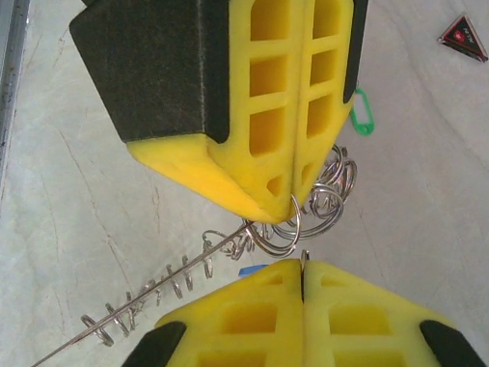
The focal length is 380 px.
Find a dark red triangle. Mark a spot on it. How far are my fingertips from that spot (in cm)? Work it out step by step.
Where the fingertips would meet: at (302, 282), depth ≈ 9.3 cm
Dark red triangle: at (460, 37), depth ≈ 44.6 cm
Ahead = object depth − fingertip depth = 44.6 − 9.3 = 35.3 cm
Right of the fingertips ≈ 19.2 cm
Down from the fingertips ≈ -15.6 cm
Distance = √(ahead² + right² + down²) = √(35.3² + 19.2² + (-15.6)²) = 43.1 cm
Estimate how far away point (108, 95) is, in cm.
8.8
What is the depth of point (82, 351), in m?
0.220
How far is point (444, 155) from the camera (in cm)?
37.6
